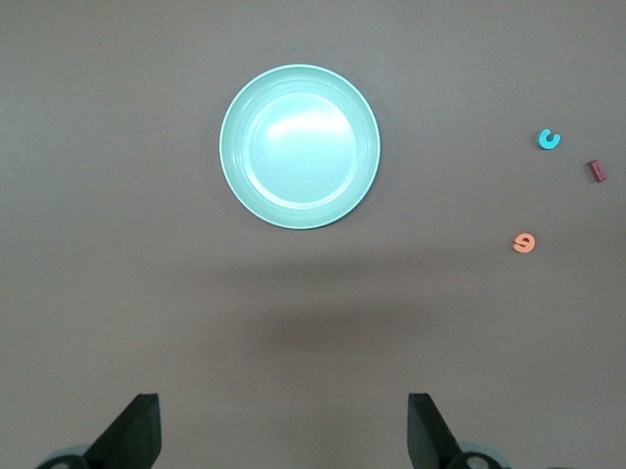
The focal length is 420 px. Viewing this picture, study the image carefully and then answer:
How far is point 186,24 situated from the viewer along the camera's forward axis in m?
0.53

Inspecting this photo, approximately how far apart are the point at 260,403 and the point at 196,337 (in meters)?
0.13

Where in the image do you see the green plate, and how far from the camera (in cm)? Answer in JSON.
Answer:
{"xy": [299, 146], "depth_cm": 53.6}

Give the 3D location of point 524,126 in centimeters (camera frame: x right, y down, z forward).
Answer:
(26.3, -13.4, 52.3)

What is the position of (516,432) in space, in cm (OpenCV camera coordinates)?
(28.9, 28.1, 58.7)

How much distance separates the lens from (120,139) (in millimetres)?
552

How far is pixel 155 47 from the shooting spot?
20.91 inches

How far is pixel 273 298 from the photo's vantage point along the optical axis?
57.5cm

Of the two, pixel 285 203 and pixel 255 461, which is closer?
pixel 285 203

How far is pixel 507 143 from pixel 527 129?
30 mm

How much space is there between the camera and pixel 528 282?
1.817 feet

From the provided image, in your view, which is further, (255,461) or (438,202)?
(255,461)

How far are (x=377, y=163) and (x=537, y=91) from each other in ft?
0.71

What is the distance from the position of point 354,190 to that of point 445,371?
0.28 m

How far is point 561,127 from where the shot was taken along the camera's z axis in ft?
1.71

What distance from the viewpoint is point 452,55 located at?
1.689 ft

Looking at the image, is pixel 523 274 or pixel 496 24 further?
pixel 523 274

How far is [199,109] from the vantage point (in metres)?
0.54
